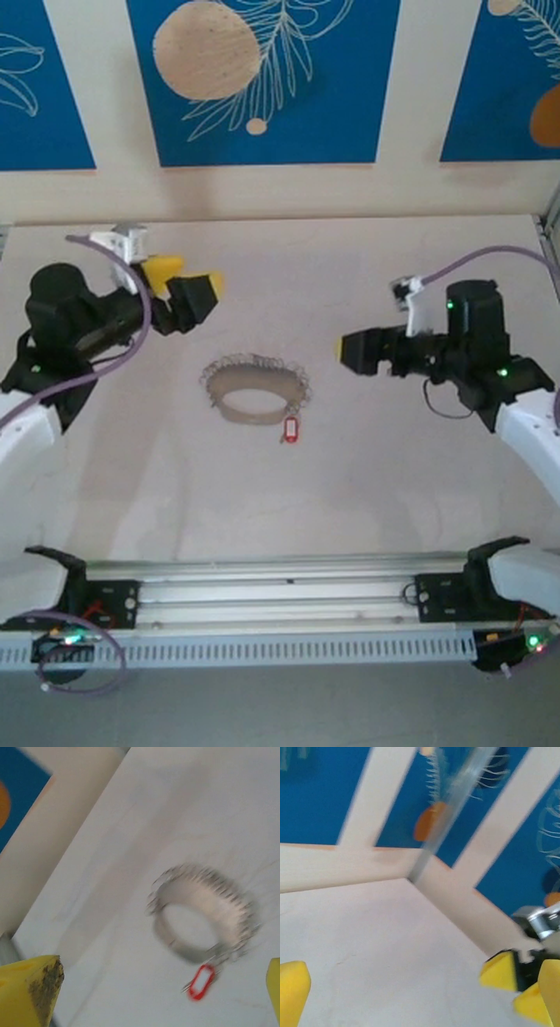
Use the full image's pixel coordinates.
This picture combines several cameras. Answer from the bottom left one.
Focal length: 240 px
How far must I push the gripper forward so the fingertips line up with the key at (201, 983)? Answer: 14.5 cm
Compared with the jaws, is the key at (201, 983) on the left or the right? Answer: right
